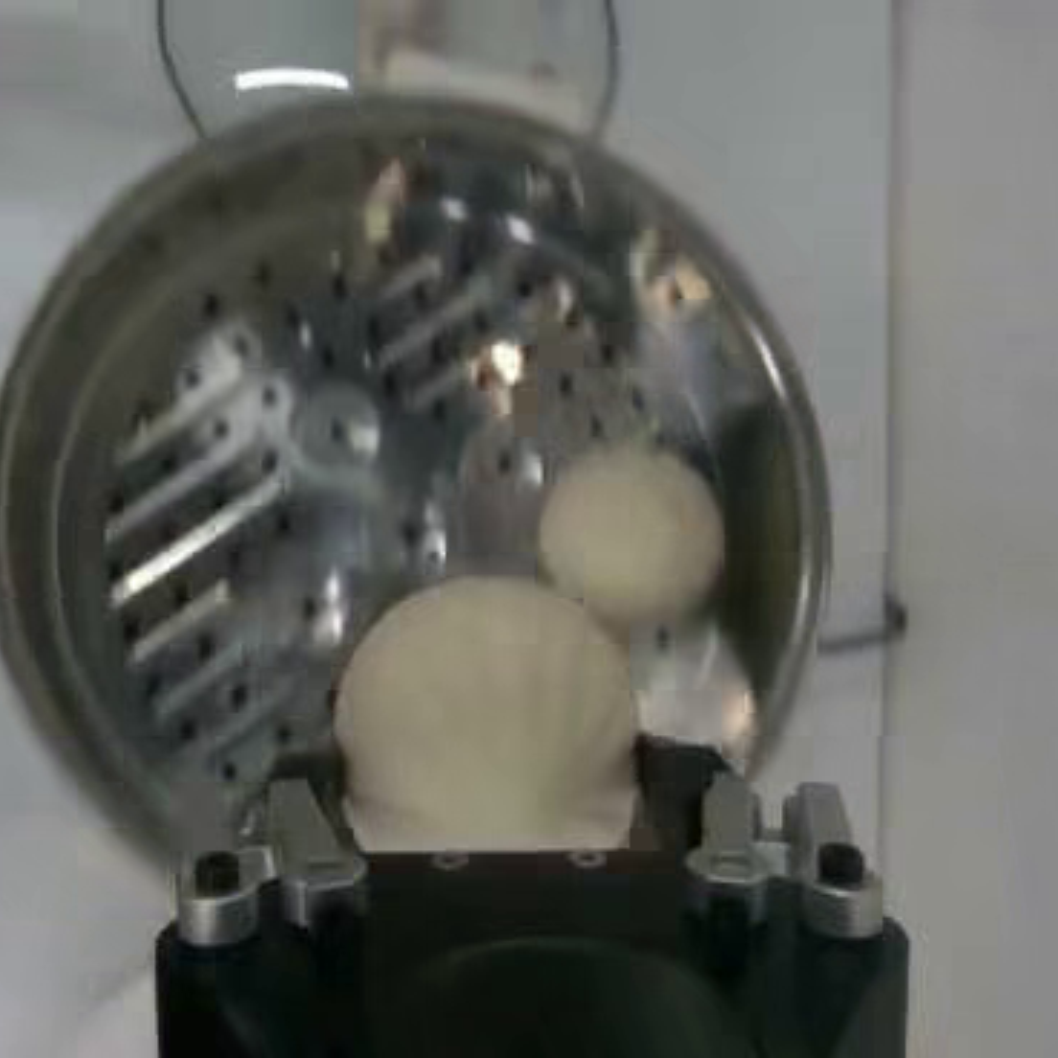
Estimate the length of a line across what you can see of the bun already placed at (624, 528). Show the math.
Actual size ≈ 7.4 cm
Edges: (560, 479), (709, 593)
Size in the image = √((709 − 560)² + (593 − 479)²) = 188 px
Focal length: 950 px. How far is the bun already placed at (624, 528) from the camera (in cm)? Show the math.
Depth = focal length × actual size / size in the image = 950 × 7.4 / 188 = 37.4 cm
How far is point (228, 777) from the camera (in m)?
0.37
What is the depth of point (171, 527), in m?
0.38
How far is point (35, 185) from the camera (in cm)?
54.3
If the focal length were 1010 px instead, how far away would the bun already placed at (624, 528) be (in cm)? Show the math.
Depth = focal length × actual size / size in the image = 1010 × 7.4 / 188 = 39.8 cm
